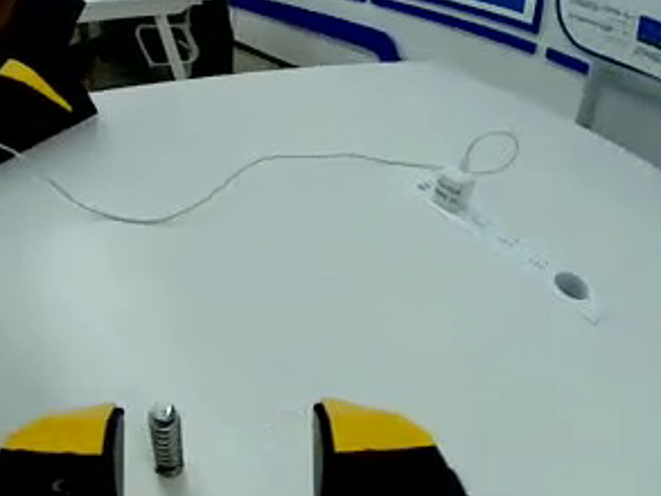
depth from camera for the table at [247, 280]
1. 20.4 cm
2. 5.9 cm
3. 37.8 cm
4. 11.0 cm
3
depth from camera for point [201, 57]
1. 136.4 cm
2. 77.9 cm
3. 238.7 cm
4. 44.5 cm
3
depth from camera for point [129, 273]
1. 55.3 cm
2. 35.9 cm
2
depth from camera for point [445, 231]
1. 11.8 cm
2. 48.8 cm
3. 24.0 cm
2
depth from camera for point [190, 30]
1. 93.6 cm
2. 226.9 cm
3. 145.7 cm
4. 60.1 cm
2
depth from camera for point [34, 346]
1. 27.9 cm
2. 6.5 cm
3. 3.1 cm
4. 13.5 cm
1
